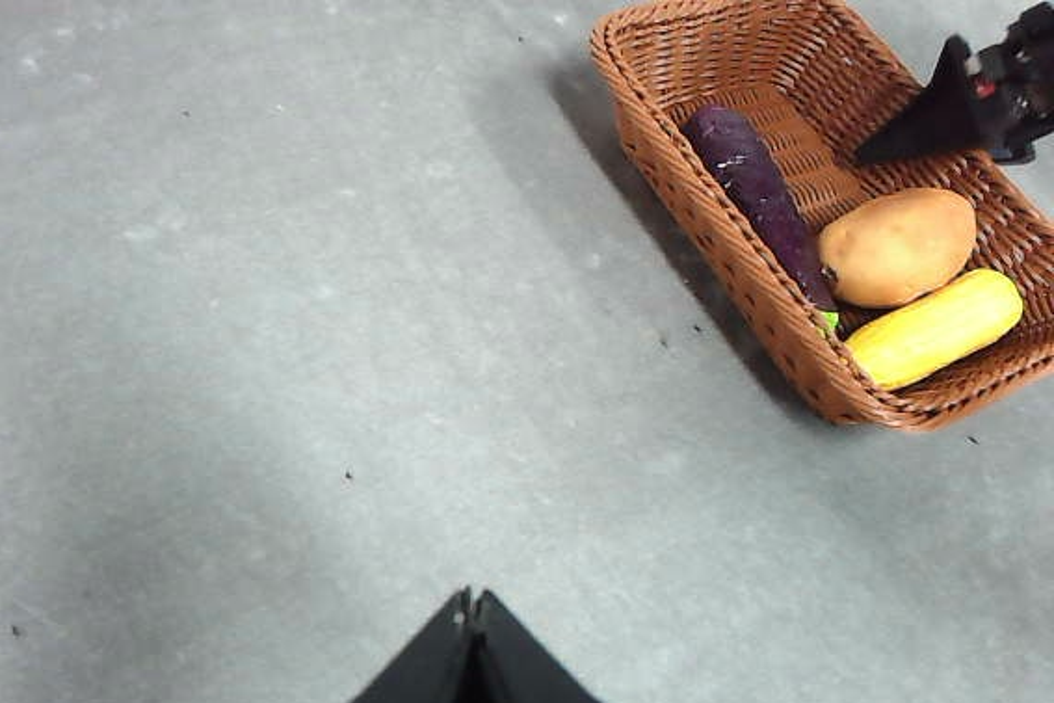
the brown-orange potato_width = 6 centimeters
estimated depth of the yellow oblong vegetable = 42 centimeters
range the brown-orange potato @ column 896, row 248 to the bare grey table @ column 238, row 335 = 33 centimeters
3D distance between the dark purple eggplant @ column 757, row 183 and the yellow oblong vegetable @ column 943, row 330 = 12 centimeters
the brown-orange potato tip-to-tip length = 8 centimeters
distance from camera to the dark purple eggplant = 46 centimeters
